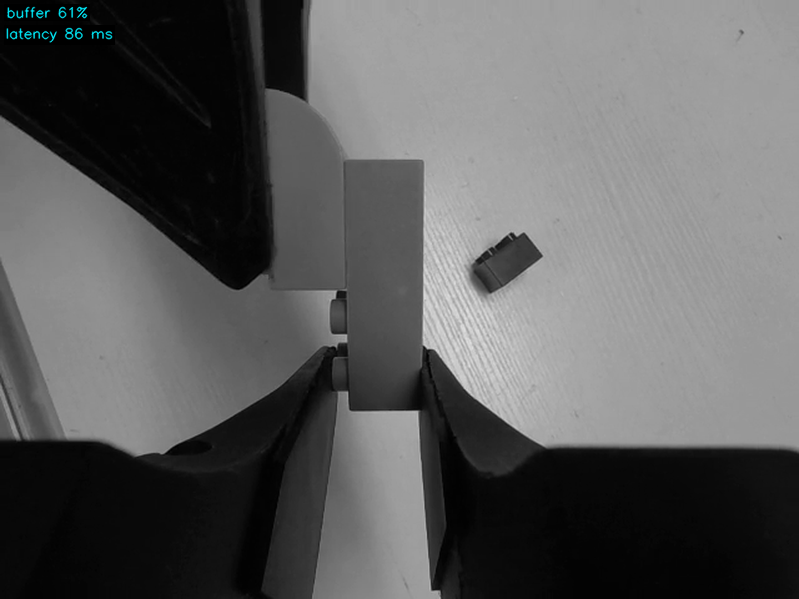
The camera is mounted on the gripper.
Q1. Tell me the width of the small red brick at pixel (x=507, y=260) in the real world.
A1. ~24 millimeters

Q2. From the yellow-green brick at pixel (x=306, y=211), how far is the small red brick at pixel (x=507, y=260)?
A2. ~197 millimeters

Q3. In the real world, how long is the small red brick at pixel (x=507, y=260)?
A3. ~40 millimeters

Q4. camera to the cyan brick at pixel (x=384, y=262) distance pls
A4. ~120 millimeters

